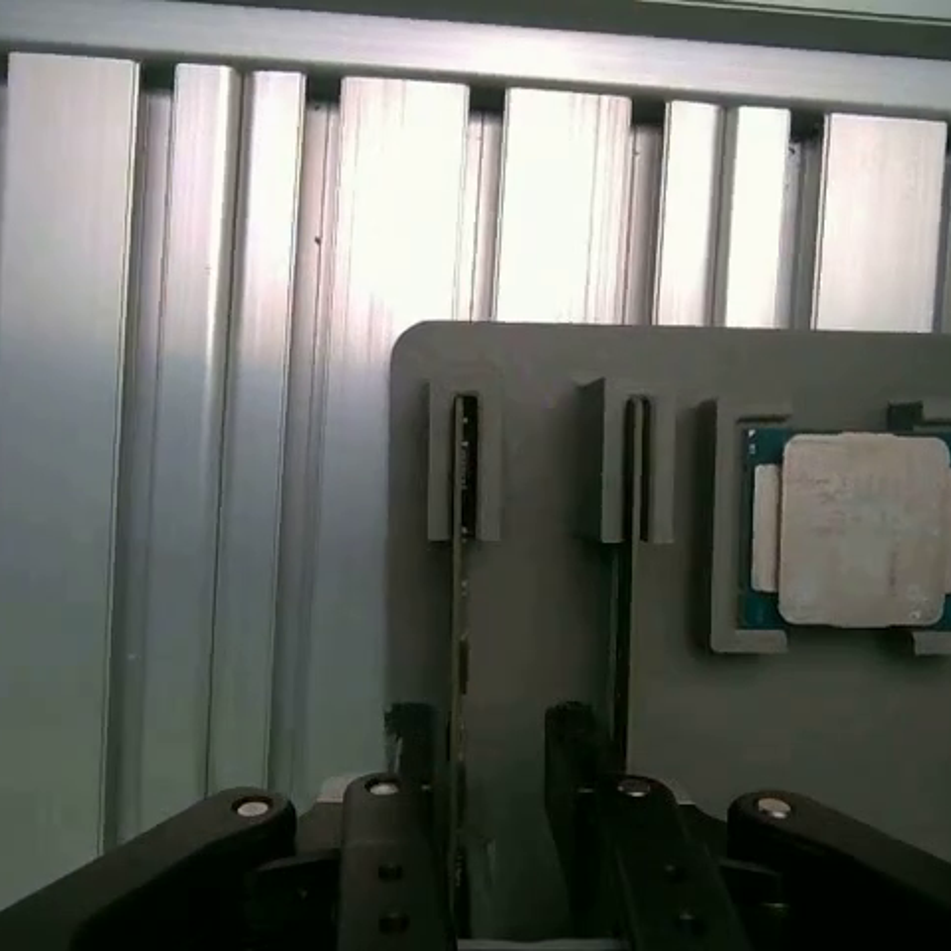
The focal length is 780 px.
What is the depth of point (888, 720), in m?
0.187
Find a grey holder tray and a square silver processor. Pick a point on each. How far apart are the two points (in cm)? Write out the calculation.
Grey holder tray: pixel (928, 734), depth ≈ 18.7 cm
Square silver processor: pixel (870, 516), depth ≈ 17.2 cm
Gap in the image plane ≈ 5.8 cm
Depth gap = 18.7 − 17.2 = 1.5 cm
Straight-line distance = √(gap in the image plane² + depth gap²) = √(5.8² + 1.5²) = 6.0 cm
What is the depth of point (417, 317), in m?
0.189
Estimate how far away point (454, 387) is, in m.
0.160
